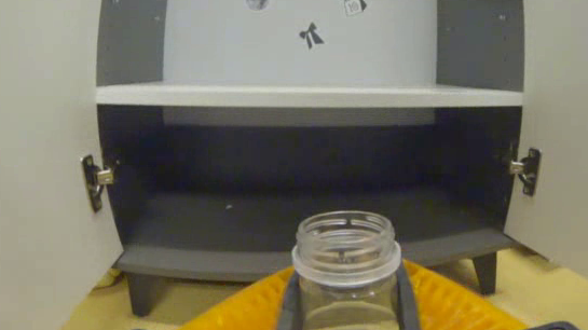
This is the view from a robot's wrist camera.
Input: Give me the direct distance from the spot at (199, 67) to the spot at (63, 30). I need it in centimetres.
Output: Straight line: 34.3 centimetres.
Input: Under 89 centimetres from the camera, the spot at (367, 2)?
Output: Yes.
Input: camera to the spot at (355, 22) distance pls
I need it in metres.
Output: The spot at (355, 22) sits about 0.544 metres away.
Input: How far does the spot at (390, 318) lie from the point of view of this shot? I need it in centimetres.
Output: The camera is 11.1 centimetres from the spot at (390, 318).
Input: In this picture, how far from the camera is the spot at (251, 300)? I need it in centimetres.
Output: That's 12.7 centimetres.
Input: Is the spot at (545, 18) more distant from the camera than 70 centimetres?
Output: No.
